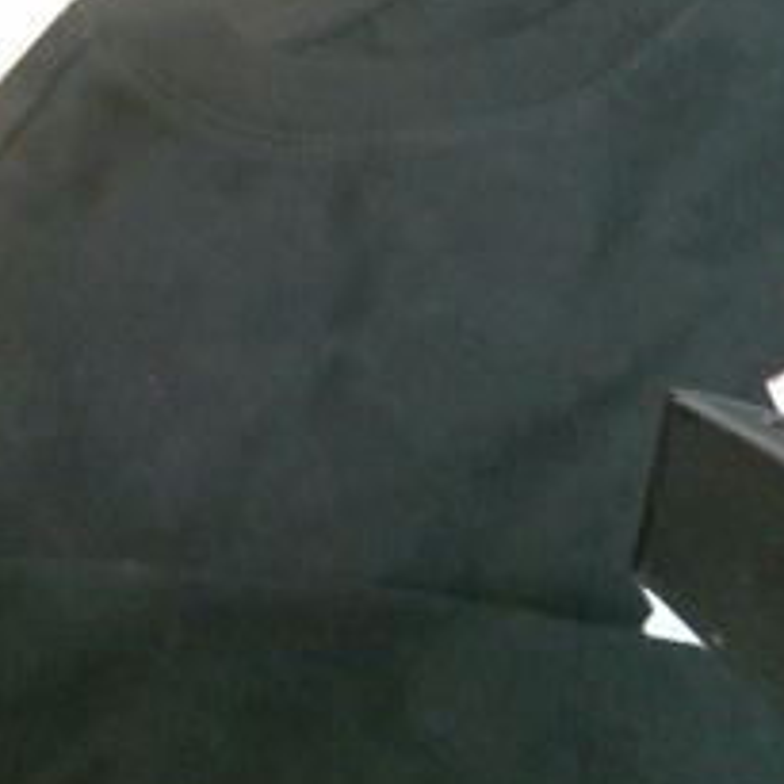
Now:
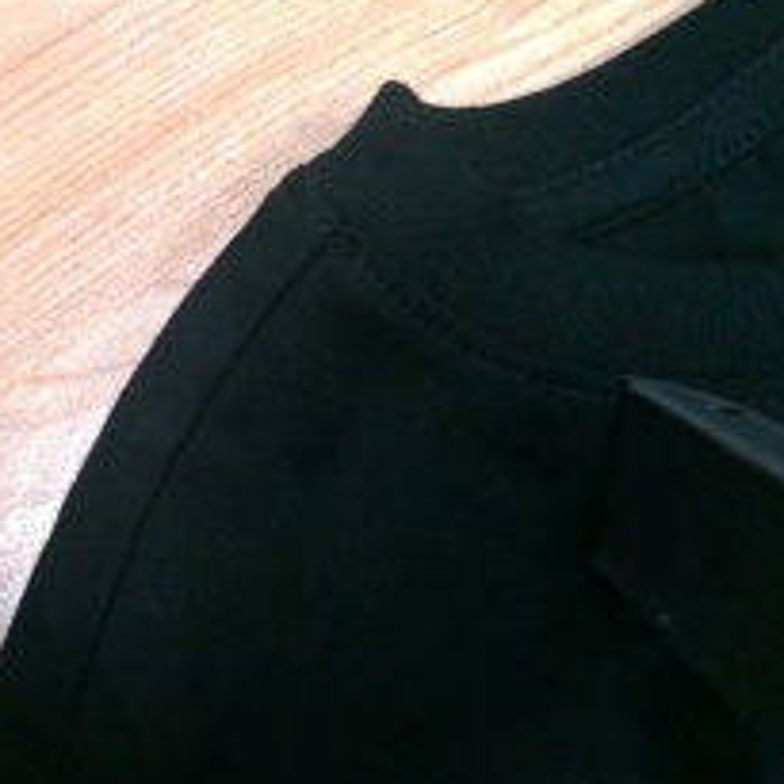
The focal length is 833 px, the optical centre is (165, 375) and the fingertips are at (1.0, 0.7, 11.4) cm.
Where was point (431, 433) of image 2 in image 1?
[170, 175]
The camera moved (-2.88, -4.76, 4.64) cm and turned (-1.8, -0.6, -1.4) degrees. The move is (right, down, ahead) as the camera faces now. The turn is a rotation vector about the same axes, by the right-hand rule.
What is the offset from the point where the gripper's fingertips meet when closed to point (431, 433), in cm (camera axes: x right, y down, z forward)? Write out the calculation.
In image 1: (170, 175)
Lens distortion: small
Without the rotation = (170, 175) rotated by (1.8, 0.6, 1.4) degrees = (184, 147)
Parallax in y = 147 - 433 = -286 px
Pixels from centre = 147 - 375 = -228 px
Depth = (focal length * move down - pixels from centre * move ahead) / parallax = (833 * (-4.76) - (-228) * 4.64) / (-286) = (-3965.08 - (-1057.92)) / (-286) = -2907.16 / (-286) = 10.2 cm
Right of the camera = (x - centre x) * depth / focal length = (431 - 165) * 10.2 / 833 = 3.3 cm
Down from the camera = (y - centre y) * depth / focal length = (433 - 375) * 10.2 / 833 = 0.7 cm
From the fingertips = (right, down, depth) - fingertips = (3.3, 0.7, 10.2) - (1.0, 0.7, 11.4) = (2.3, 0.0, -1.2) cm
Between the fingers? maybe
